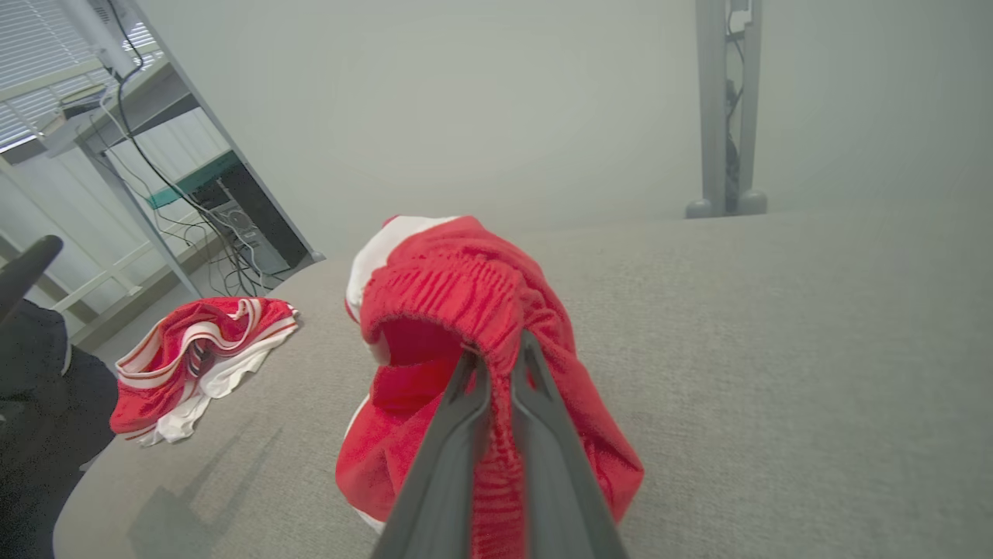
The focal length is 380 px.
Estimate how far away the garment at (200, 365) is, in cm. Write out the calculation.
Real span ≈ 10.3 cm
Endpoints: (158, 323), (227, 393)
Span in the image = √((227 - 158)² + (393 - 323)²) = 98 px
Distance = focal length × real span / span in the image = 380 × 10.3 / 98 = 39.9 cm
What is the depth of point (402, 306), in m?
0.093
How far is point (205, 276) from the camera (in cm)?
215.3
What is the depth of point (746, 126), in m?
0.532
